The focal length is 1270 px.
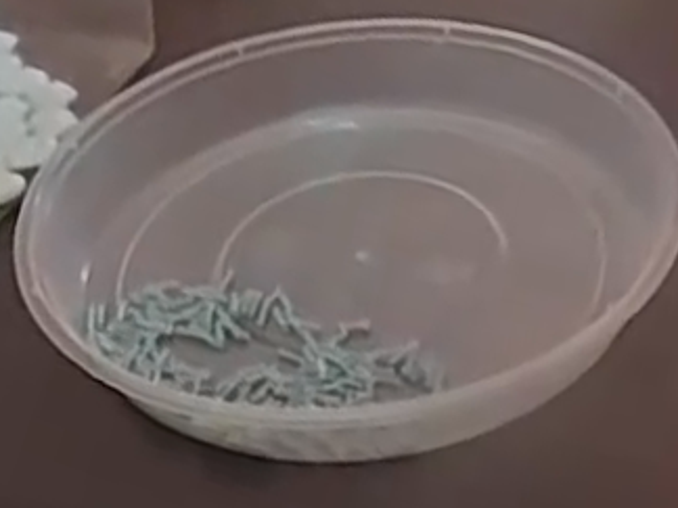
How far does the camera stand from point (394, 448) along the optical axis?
40.2 cm

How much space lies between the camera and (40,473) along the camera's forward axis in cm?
40.0

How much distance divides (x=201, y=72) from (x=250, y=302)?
124 millimetres

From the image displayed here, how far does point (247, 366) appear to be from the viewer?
0.443 m

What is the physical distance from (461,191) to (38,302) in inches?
6.96

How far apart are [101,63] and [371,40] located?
153mm

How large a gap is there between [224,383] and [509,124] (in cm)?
18.0

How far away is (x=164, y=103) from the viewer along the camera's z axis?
0.530 metres

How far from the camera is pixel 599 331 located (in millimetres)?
389

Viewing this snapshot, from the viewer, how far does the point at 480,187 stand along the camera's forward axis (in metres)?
0.519

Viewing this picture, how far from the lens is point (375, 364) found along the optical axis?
0.437 metres

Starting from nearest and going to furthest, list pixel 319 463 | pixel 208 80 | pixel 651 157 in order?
pixel 319 463 < pixel 651 157 < pixel 208 80

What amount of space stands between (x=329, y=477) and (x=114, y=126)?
0.607 feet

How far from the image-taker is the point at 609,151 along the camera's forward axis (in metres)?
0.494

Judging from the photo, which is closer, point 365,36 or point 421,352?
point 421,352

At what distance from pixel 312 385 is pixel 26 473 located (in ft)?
0.316

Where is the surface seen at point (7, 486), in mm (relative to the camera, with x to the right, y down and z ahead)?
(-102, 72, 400)

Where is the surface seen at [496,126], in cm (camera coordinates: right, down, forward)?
(6.7, -5.4, 54.0)

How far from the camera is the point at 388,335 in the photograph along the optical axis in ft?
1.467

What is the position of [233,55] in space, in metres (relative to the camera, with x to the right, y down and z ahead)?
(-0.045, -0.085, 0.552)

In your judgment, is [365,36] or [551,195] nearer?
[551,195]

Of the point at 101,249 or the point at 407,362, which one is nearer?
the point at 407,362

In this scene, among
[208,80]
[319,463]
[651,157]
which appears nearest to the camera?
[319,463]
